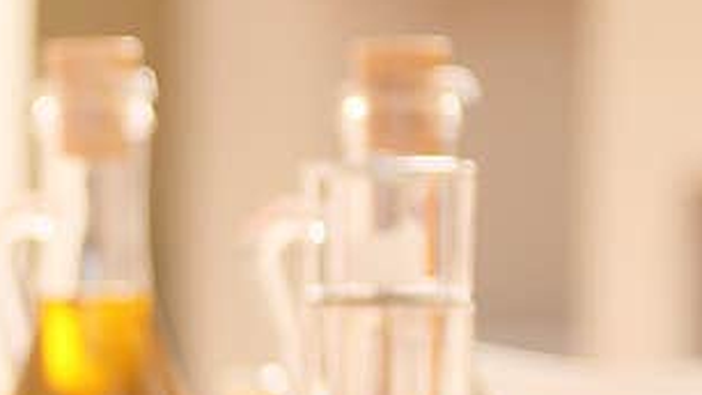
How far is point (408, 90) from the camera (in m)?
1.369
